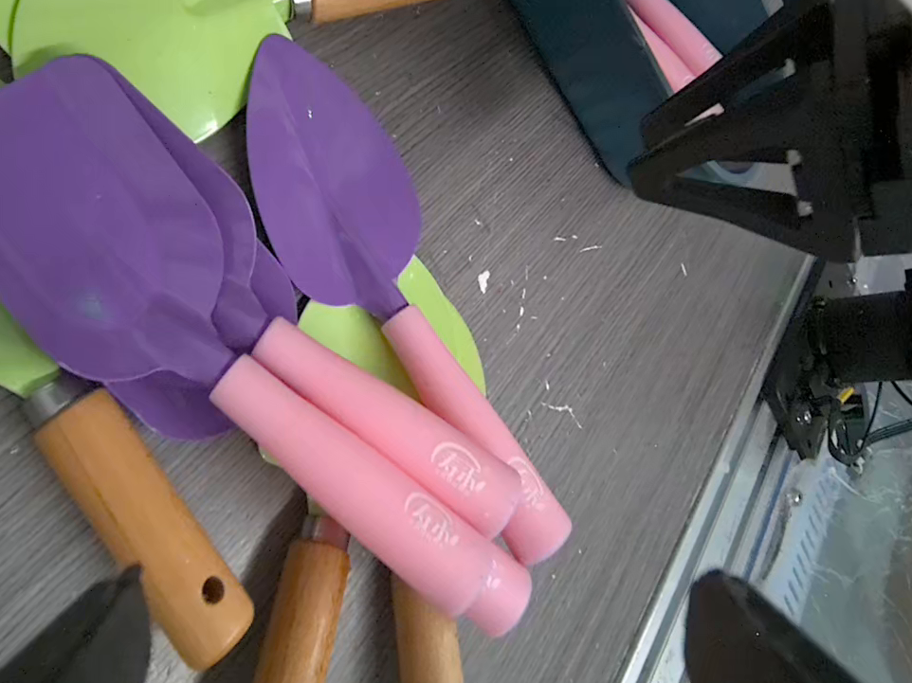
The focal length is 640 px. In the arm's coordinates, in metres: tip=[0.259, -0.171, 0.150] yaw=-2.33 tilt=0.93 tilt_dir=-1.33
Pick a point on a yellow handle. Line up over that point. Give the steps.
Yellow handle: pixel (95, 451)
Going straight down, the gripper lands at: (183, 540)
Gap right in the image ≈ -0.024 m
Gap up in the image ≈ 0.023 m
Image right, in the arm's axes = (cos(yaw), sin(yaw)) = (cos(-2.33), sin(-2.33)) = (-0.688, -0.725)
Image up, in the arm's axes = (-sin(yaw), cos(yaw)) = (0.725, -0.688)
Move = gap right × image right + gap up × image up = -0.024 × (-0.688, -0.725) + 0.023 × (0.725, -0.688) = (0.033, 0.002) m
Goal = tip + move = (0.259, -0.171) + (0.033, 0.002) = (0.292, -0.169) m
Distance to move = √(0.033² + 0.002²) = 0.033 m
Lined up before moving (within 0.02 m)? 0.033 ≥ 0.02, so no
